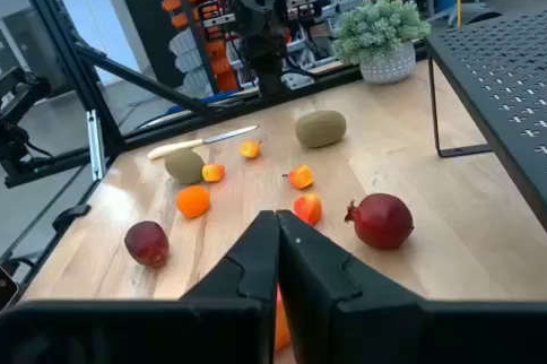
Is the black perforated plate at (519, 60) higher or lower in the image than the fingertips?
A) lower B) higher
B
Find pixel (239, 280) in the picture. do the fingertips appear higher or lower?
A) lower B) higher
B
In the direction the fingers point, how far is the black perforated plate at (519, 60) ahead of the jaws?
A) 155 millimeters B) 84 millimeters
A
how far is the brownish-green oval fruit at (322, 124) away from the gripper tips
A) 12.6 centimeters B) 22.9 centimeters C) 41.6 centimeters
C
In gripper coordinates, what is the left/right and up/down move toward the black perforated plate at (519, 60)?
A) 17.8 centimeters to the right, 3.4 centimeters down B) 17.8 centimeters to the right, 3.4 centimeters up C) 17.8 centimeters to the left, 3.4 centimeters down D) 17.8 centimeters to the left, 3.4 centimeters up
B
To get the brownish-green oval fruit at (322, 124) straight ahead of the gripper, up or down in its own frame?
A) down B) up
A
